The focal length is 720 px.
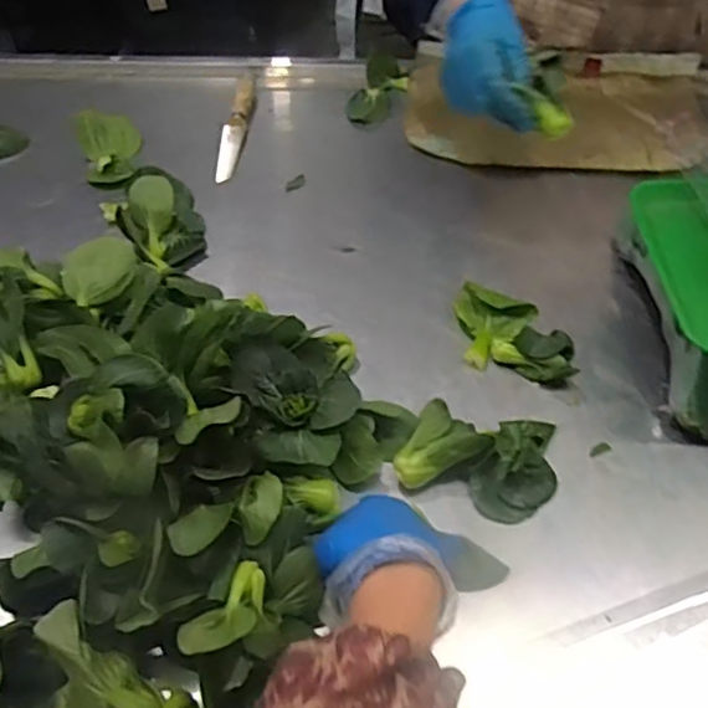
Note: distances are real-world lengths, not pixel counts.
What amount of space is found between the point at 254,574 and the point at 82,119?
642 millimetres

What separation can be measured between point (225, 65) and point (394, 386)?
591 mm

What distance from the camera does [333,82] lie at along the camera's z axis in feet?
3.196

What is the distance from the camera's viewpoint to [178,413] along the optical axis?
0.521 metres

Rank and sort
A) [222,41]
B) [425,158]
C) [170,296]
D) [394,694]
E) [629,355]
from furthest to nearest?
[222,41], [425,158], [629,355], [170,296], [394,694]

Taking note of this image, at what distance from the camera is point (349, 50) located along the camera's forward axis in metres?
2.189

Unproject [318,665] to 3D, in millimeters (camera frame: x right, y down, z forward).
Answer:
(-18, 161, 373)

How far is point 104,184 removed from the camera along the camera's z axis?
860 mm

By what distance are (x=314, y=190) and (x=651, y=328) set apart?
1.326ft

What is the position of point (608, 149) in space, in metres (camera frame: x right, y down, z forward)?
(0.315, -0.253, 0.893)

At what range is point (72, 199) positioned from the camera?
0.845 metres

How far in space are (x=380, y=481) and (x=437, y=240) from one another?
312 mm

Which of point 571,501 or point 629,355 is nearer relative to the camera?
point 571,501

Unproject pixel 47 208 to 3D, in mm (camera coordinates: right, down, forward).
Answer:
(-355, -169, 835)

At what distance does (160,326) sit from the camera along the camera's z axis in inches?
21.42

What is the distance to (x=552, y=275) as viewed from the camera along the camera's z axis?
77.3cm

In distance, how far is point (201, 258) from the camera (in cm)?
78.5

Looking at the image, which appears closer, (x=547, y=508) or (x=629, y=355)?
(x=547, y=508)

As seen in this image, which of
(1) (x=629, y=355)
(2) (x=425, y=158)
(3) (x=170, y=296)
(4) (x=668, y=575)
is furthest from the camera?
(2) (x=425, y=158)

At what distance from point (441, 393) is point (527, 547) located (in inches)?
6.29

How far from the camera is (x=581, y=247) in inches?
31.41

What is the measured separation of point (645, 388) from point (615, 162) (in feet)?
1.124

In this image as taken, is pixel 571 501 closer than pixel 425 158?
Yes
